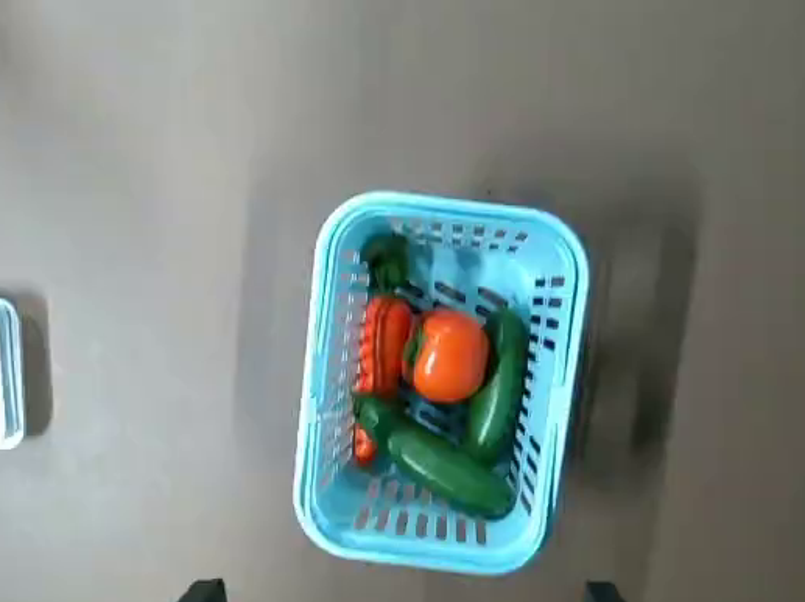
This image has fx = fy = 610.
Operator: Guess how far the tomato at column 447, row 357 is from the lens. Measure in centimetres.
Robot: Roughly 51.7 centimetres.
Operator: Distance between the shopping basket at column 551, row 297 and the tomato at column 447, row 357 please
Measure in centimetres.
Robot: Roughly 10.0 centimetres.
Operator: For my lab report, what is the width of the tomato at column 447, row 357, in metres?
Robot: Roughly 0.071 metres.
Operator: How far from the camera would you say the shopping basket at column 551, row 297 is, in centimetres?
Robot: Roughly 49.4 centimetres.
